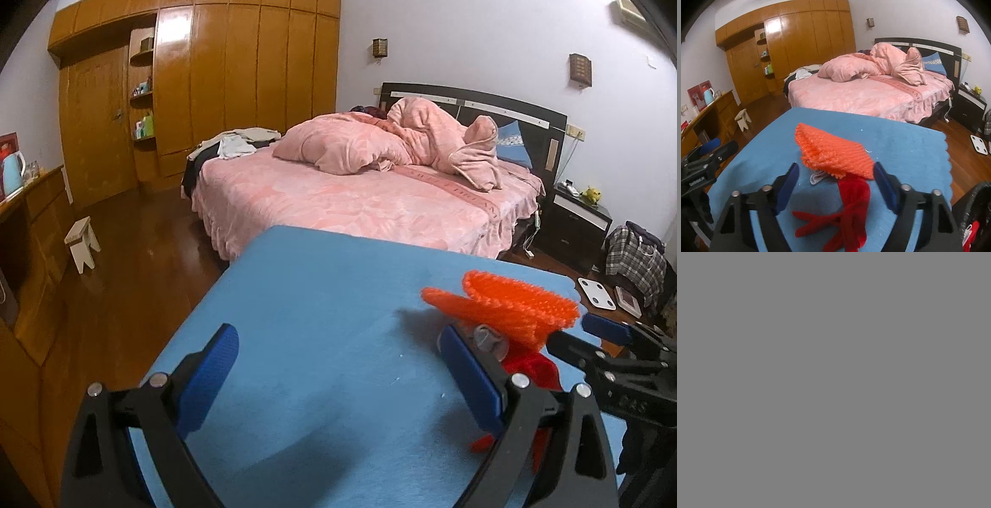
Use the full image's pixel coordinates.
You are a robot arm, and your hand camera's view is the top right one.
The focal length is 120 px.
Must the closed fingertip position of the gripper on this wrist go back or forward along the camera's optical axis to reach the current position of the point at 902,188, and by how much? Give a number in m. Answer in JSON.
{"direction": "back", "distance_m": 0.063}

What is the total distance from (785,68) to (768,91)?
93.9 cm

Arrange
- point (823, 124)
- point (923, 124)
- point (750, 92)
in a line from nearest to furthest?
1. point (823, 124)
2. point (923, 124)
3. point (750, 92)

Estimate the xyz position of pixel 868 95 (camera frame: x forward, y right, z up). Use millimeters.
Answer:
(634, 181, 208)

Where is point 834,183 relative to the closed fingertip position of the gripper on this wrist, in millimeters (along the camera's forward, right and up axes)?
(79, -4, -58)

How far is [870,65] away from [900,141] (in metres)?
0.923

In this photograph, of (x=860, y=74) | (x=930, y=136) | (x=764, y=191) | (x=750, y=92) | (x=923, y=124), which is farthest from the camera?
(x=750, y=92)

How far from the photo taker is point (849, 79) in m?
0.899

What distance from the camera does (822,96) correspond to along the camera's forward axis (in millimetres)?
682

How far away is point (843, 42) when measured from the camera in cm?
264.0

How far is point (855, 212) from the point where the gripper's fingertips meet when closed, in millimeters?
78

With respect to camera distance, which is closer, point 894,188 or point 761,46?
point 894,188

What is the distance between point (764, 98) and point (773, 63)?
104.5cm

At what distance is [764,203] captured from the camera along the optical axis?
0.054 metres

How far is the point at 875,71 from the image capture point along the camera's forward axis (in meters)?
0.966

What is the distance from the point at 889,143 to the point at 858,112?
280mm

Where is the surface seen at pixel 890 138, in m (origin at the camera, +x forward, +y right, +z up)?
(0.277, 0.136, -0.016)

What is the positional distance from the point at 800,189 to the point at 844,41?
362.2 centimetres

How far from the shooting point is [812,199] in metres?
0.185

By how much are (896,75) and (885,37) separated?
1.904m

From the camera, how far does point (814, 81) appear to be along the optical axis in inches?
40.91

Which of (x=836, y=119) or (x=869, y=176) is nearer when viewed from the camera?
(x=869, y=176)

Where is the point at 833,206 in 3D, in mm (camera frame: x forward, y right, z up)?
(172, -4, -123)

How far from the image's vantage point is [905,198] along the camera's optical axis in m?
0.058

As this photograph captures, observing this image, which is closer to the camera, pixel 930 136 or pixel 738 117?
pixel 930 136

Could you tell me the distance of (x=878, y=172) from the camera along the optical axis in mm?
93

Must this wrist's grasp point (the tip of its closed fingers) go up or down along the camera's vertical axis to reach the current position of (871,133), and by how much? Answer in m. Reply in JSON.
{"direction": "up", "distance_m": 0.035}
